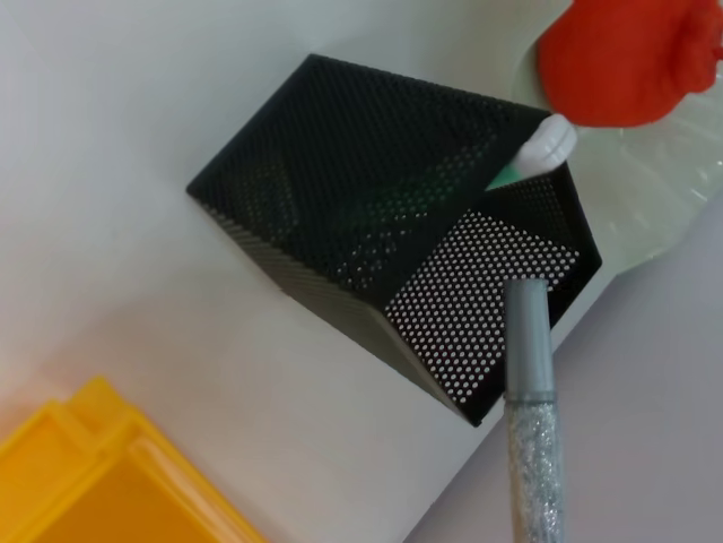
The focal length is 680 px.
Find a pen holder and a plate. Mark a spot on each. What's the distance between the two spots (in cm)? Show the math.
Pen holder: pixel (395, 215), depth: about 18.5 cm
Plate: pixel (632, 192), depth: about 37.9 cm
Offset in the image plane: about 14.0 cm
Depth offset = 37.9 - 18.5 = 19.4 cm
Total distance = sqrt(offset in the image plane^2 + depth offset^2) = sqrt(14.0^2 + 19.4^2) = 23.9 cm
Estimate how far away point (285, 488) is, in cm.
33.4
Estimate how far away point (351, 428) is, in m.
0.350
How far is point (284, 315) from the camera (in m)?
0.294
